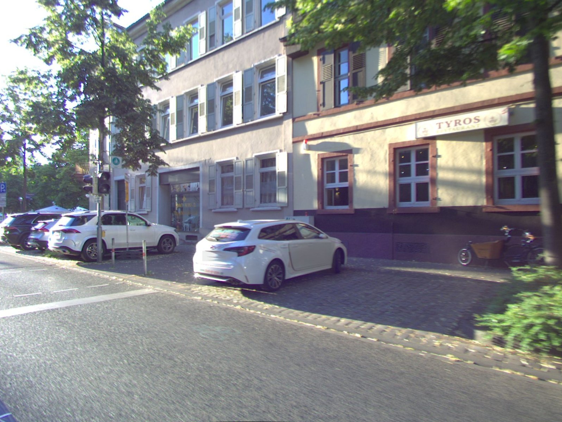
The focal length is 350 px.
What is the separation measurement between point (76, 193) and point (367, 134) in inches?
1598

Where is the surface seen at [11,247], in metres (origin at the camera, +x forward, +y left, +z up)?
(16.62, 13.52, -1.77)

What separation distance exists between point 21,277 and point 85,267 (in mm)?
2000

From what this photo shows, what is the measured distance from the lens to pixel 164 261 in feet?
38.9

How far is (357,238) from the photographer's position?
12.6m

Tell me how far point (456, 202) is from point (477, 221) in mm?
764

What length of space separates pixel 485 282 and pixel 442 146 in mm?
4605

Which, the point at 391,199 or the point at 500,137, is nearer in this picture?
the point at 500,137

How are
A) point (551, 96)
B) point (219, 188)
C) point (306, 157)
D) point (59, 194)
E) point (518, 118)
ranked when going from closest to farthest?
point (551, 96), point (518, 118), point (306, 157), point (219, 188), point (59, 194)

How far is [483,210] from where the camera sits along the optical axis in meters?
10.4

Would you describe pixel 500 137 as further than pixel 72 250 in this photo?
No

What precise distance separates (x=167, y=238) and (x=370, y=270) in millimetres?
8426

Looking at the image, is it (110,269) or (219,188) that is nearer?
(110,269)

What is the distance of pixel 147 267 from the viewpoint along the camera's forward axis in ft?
34.3

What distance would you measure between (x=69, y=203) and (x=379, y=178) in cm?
4234

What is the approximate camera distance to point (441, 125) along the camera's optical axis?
35.7ft

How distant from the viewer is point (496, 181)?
33.8ft

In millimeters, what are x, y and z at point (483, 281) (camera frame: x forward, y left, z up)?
(8170, -4487, -1512)

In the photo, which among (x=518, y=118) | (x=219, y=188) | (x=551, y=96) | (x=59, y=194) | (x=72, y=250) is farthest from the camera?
(x=59, y=194)

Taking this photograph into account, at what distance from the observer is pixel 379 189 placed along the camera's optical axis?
12144mm

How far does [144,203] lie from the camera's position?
20844 mm

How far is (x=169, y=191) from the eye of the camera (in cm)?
2076

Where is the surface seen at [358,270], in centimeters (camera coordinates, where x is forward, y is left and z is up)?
(961, -207, -157)
